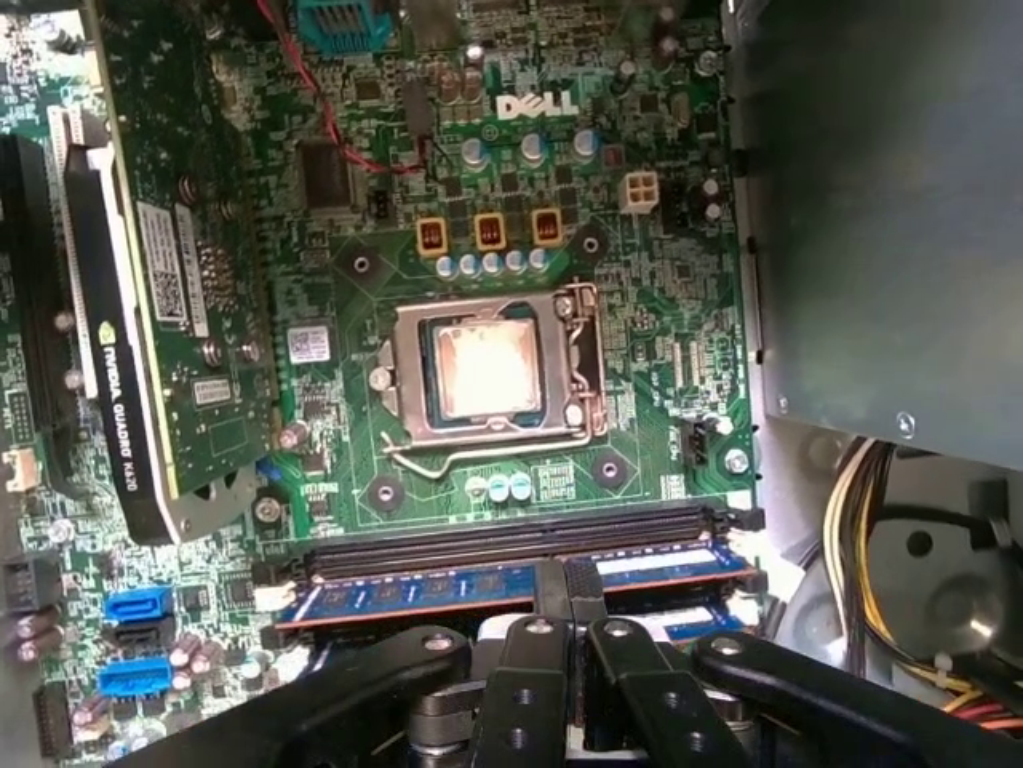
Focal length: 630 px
- Give the 3D coordinates of the processor socket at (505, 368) relative to the camera origin, in cm, with the axis convention x right, y down, z forward.
= (-0.2, -0.7, 20.4)
